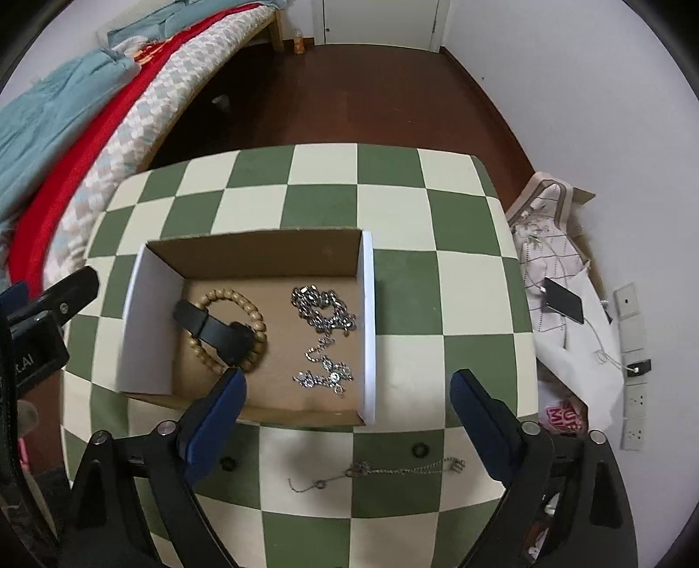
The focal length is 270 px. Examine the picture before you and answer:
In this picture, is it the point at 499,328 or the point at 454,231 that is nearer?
the point at 499,328

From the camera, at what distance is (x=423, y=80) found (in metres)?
1.112

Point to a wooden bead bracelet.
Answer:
[258,319]

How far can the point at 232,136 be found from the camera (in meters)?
0.909

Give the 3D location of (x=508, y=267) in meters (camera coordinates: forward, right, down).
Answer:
(0.239, 0.164, -0.030)

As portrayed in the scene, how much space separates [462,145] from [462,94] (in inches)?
21.91

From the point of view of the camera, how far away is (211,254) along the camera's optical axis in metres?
0.188

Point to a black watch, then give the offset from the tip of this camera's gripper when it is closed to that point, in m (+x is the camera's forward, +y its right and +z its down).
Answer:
(214, 328), offset (0.039, -0.092, -0.015)

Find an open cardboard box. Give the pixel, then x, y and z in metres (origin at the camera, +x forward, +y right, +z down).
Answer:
(367,306), at (0.151, 0.011, 0.005)

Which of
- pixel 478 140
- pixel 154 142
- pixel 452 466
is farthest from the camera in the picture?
pixel 478 140

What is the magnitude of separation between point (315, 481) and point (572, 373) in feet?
1.703

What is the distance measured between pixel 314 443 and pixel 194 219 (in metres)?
0.254

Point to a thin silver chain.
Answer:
(393,471)

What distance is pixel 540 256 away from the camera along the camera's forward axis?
507mm

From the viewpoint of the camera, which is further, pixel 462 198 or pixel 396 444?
pixel 462 198

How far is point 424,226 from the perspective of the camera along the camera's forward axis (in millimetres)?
252

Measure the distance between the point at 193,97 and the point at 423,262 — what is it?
780mm

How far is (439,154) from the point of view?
28.9 centimetres

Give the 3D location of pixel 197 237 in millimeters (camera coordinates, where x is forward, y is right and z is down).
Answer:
(167, -106, -43)

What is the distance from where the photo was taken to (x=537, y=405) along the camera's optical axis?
194mm

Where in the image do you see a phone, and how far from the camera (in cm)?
(564, 299), 47.4 cm

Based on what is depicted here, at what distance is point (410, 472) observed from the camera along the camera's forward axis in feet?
0.590
